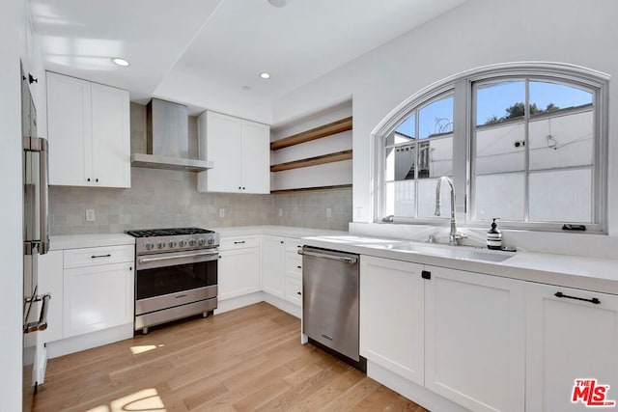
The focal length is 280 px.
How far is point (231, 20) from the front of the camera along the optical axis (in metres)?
2.25

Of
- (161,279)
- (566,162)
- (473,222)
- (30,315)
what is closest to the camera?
(30,315)

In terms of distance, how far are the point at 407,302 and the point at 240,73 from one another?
288 centimetres

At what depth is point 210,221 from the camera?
3.79 meters

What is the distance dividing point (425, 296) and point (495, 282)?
1.31ft

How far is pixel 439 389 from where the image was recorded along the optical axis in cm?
162

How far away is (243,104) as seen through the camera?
3.67 meters

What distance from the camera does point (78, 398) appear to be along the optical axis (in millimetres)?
1815

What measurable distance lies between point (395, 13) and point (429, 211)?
1643 millimetres

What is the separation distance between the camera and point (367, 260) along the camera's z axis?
2018 millimetres

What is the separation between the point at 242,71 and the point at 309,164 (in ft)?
4.32

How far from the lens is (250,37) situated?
247cm

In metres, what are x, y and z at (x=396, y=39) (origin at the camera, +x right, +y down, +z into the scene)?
(0.79, -1.51, 2.52)

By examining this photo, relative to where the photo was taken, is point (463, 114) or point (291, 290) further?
point (291, 290)

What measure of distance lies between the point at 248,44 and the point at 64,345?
3061 mm

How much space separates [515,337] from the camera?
53.4 inches

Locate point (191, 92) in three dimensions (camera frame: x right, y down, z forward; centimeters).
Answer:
(-136, -132, 323)

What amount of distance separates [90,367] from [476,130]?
11.6 feet

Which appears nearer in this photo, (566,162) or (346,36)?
(566,162)

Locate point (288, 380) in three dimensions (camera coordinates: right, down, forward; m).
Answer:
(-0.15, 1.25, 2.00)

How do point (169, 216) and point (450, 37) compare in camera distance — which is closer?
point (450, 37)

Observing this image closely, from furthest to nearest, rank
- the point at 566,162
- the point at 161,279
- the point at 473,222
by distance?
1. the point at 161,279
2. the point at 473,222
3. the point at 566,162

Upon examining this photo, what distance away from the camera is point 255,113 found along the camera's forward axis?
3.79m
